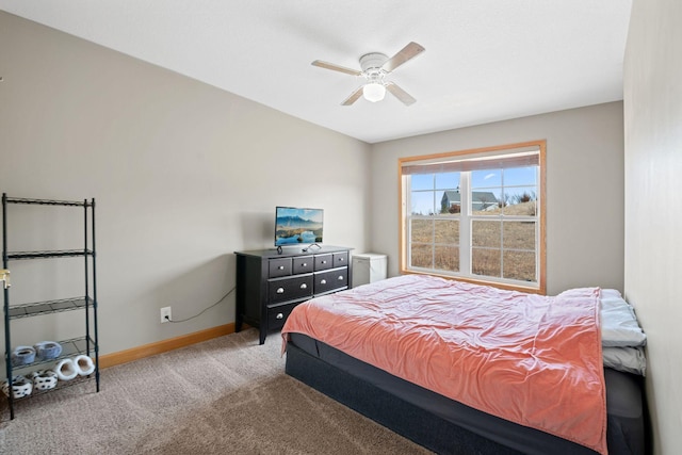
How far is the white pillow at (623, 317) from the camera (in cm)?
156.0
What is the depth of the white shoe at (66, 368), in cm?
218.0
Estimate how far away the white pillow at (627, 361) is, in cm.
144.8
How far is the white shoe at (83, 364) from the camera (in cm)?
223.4
